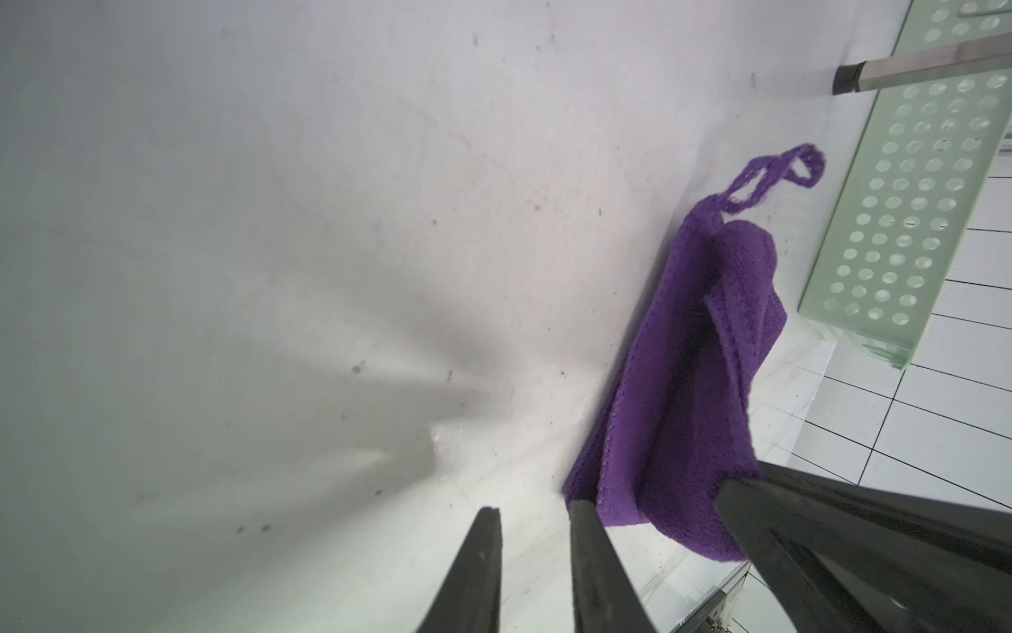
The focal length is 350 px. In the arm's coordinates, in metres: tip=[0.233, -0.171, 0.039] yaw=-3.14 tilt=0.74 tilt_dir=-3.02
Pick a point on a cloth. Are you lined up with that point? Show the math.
Cloth: pixel (684, 384)
Going straight down, the gripper lands at: (468, 465)
Gap right in the picture ~ 0.107 m
Gap up in the picture ~ -0.007 m, ignoring height (the point only appears above the landing spot because of the viewpoint)
Picture right, in the arm's axes = (cos(yaw), sin(yaw)) = (cos(-3.14), sin(-3.14)) = (-1.000, -0.002)
Picture up, in the arm's axes = (-sin(yaw), cos(yaw)) = (0.002, -1.000)
Move = gap right * picture right + gap up * picture up = 0.107 * (-1.000, -0.002) + (-0.007) * (0.002, -1.000) = (-0.107, 0.007) m
New position = tip + move = (0.233, -0.171) + (-0.107, 0.007) = (0.126, -0.164) m
Length of the move = sqrt((-0.107)**2 + 0.007**2) = 0.107 m
Lined up (within 0.02 m)? 0.107 >= 0.02, so no
